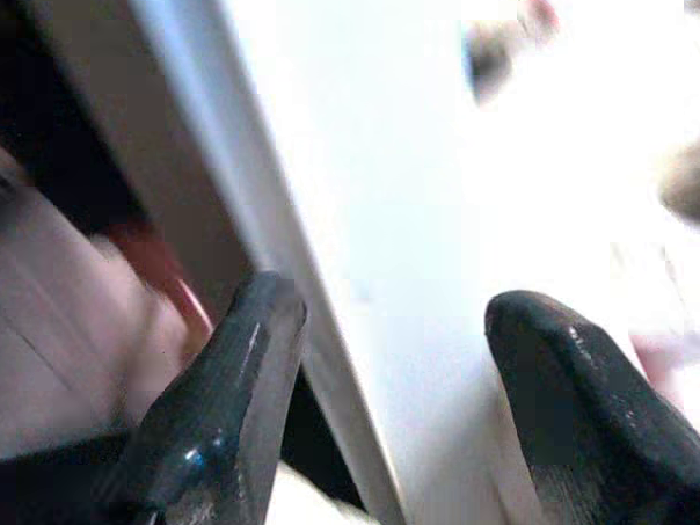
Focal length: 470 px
How much more distant than the surface at (x=239, y=511) is the surface at (x=509, y=320)? -> 3.2cm.
How far does the surface at (x=235, y=337) sit from the surface at (x=509, y=320)? -> 5.5cm.
Let me know whether the surface at (x=640, y=413) is farther from the camera than 10cm. (Y/N) -> N.
Checking: how far is the surface at (x=235, y=337) from my camera right now? -> 7.3cm.
please estimate depth for the surface at (x=248, y=321) -> 7.6cm.
Tell me how far into the scene the surface at (x=581, y=475) sits, measured from the camera. -> 6.6cm.
